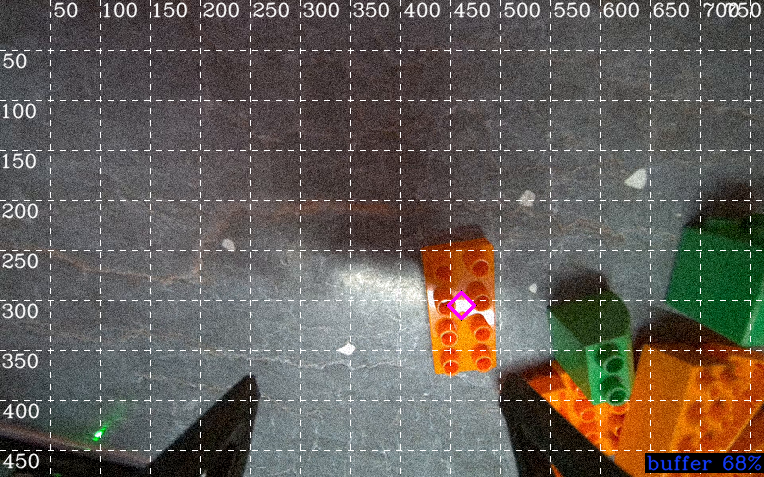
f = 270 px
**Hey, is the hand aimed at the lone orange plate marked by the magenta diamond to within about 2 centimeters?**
nope

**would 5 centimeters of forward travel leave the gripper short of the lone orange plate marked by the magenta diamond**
nope

